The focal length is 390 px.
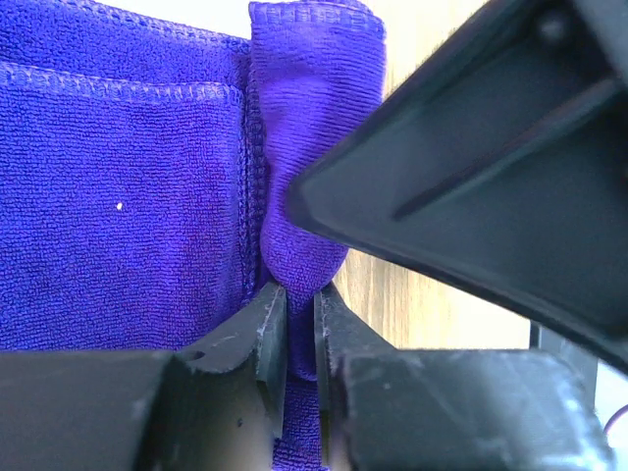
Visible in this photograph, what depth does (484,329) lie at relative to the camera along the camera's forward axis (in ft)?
0.862

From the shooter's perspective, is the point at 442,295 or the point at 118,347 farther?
the point at 442,295

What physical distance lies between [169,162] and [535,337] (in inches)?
12.25

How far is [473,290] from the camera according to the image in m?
0.079

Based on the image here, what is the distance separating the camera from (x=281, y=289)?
12.4cm

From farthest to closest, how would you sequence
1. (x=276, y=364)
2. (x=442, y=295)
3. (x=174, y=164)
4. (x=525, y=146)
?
1. (x=442, y=295)
2. (x=174, y=164)
3. (x=276, y=364)
4. (x=525, y=146)

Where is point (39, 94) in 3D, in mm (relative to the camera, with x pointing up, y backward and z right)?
(40, -103, -75)

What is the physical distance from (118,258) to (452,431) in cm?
11.5

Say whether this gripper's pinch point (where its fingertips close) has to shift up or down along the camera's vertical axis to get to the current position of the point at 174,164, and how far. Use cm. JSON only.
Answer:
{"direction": "up", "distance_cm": 4.1}

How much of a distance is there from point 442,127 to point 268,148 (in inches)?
2.16

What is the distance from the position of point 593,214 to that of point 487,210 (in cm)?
1.8

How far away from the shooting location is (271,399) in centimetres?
9.4

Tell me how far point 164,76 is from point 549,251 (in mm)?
120

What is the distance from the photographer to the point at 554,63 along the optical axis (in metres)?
0.070

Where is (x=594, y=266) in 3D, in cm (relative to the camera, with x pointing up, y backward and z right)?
(-0.5, -7.0, 5.1)

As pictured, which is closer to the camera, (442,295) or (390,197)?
(390,197)

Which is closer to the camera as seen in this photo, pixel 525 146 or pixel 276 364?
pixel 525 146

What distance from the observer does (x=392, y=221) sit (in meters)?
0.090

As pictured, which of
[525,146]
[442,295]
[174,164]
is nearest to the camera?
[525,146]

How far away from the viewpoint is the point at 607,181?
68 millimetres

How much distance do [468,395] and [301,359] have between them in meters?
0.101

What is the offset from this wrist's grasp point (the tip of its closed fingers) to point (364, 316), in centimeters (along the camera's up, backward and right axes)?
(-2.2, -4.4, 3.0)

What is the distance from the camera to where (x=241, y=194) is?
0.441 feet

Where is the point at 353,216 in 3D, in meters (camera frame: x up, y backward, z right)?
(0.006, -0.095, 0.009)

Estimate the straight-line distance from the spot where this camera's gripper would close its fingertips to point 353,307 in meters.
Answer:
0.049

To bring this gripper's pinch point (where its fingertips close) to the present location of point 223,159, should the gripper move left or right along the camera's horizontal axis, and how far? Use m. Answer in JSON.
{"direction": "left", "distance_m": 0.026}

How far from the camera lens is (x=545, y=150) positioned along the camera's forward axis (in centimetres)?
7.2
